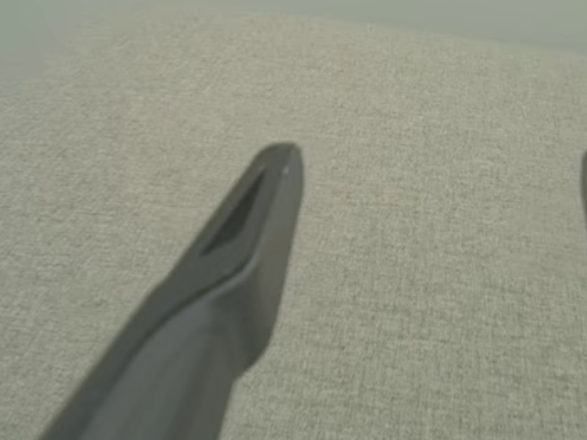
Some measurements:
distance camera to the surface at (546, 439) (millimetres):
214
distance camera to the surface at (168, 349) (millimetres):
76
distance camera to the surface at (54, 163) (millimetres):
338
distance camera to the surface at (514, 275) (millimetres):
263
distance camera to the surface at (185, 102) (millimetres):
377
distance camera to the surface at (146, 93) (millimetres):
388
